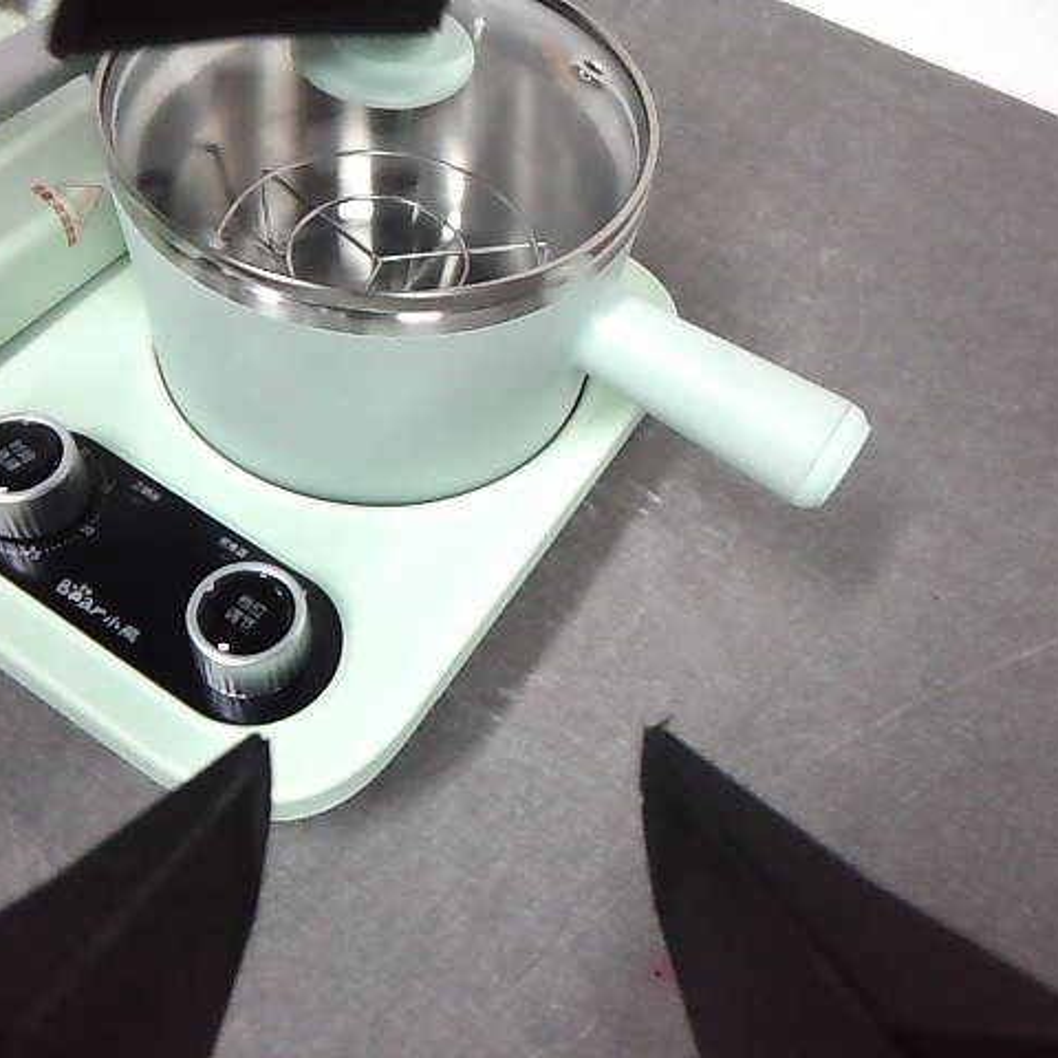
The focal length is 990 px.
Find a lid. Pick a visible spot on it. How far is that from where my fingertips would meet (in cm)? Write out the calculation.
Where the fingertips would meet: at (461, 764), depth ≈ 12.3 cm
Lid: at (452, 170), depth ≈ 34.6 cm
Ahead = object depth - fingertip depth = 34.6 - 12.3 = 22.3 cm
Right of the fingertips ≈ -0.1 cm
Down from the fingertips ≈ -15.3 cm
Distance = √(ahead² + right² + down²) = √(22.3² + (-0.1)² + (-15.3)²) = 27.0 cm
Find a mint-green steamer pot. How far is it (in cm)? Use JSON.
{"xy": [380, 254], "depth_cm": 34.2}
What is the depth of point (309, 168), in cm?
33.6
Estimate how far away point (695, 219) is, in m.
0.494
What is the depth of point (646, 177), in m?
0.275
